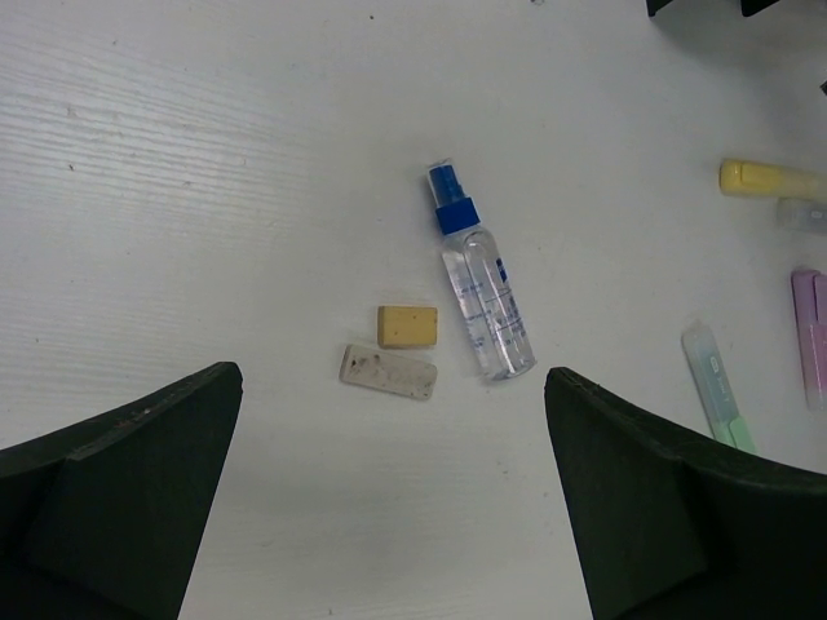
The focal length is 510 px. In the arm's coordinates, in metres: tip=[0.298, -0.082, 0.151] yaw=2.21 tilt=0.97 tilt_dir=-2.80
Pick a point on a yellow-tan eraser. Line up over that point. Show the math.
Yellow-tan eraser: pixel (406, 326)
Going straight down, the gripper lands at: (302, 355)
Offset right in the picture: about 0.056 m
Offset up in the picture: about 0.016 m
Picture right, in the arm's axes = (cos(yaw), sin(yaw)) = (cos(2.21), sin(2.21)) = (-0.597, 0.803)
Picture up, in the arm's axes = (-sin(yaw), cos(yaw)) = (-0.803, -0.597)
Move = offset right * picture right + offset up * picture up = 0.056 * (-0.597, 0.803) + 0.016 * (-0.803, -0.597) = (-0.046, 0.035) m
Goal = tip + move = (0.298, -0.082) + (-0.046, 0.035) = (0.252, -0.047) m
Length of the move = sqrt((-0.046)^2 + 0.035^2) = 0.058 m
Already lined up (within 0.02 m)? 0.058 >= 0.02, so no
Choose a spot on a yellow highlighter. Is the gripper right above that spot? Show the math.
Yellow highlighter: pixel (756, 180)
Going straight down, the gripper lands at: (302, 355)
Offset right in the picture: about 0.335 m
Offset up in the picture: about 0.127 m
Picture right, in the arm's axes = (cos(yaw), sin(yaw)) = (cos(2.21), sin(2.21)) = (-0.597, 0.803)
Picture up, in the arm's axes = (-sin(yaw), cos(yaw)) = (-0.803, -0.597)
Move = offset right * picture right + offset up * picture up = 0.335 * (-0.597, 0.803) + 0.127 * (-0.803, -0.597) = (-0.302, 0.193) m
Goal = tip + move = (0.298, -0.082) + (-0.302, 0.193) = (-0.004, 0.111) m
Length of the move = sqrt((-0.302)^2 + 0.193^2) = 0.358 m
Lined up (within 0.02 m)? 0.358 >= 0.02, so no
